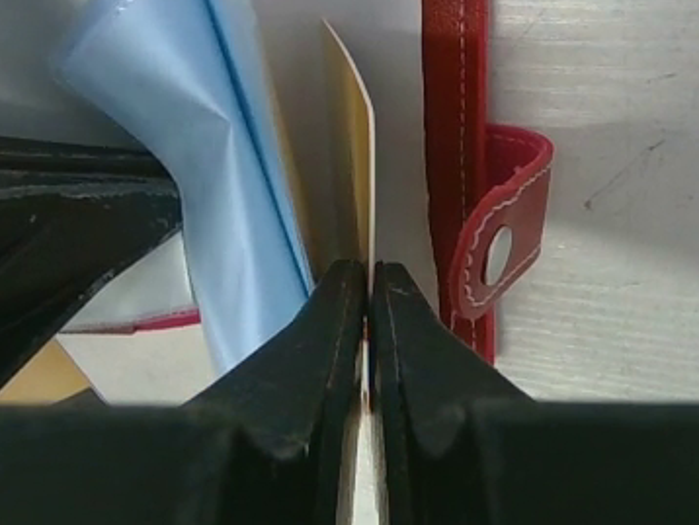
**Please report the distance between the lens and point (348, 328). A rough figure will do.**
About 11 centimeters.

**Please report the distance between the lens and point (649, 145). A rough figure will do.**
About 14 centimeters.

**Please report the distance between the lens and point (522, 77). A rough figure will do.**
About 14 centimeters.

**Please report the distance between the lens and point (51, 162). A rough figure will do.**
About 17 centimeters.

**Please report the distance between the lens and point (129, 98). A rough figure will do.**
About 18 centimeters.

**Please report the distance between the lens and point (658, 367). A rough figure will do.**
About 16 centimeters.

